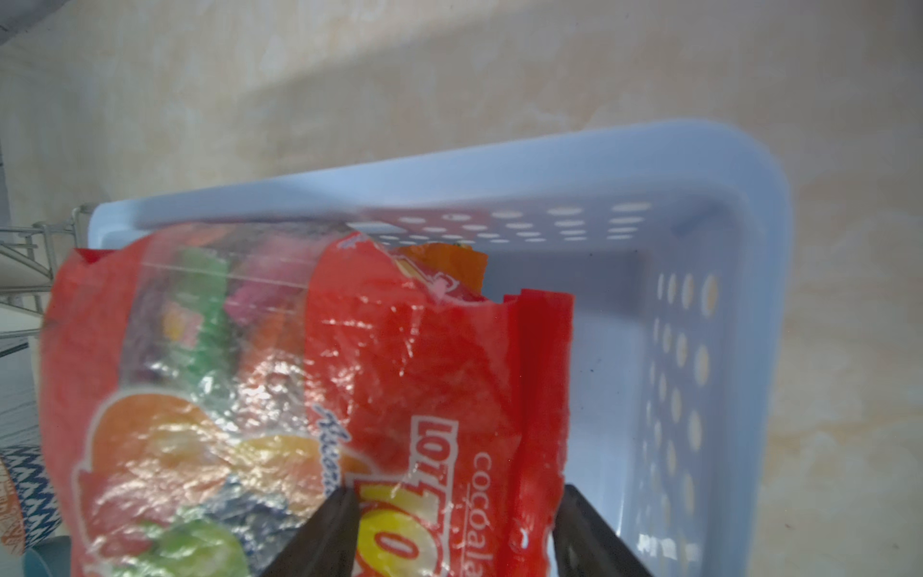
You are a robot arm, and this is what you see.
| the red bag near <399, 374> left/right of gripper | left |
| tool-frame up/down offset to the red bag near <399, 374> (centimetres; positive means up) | 3.8 |
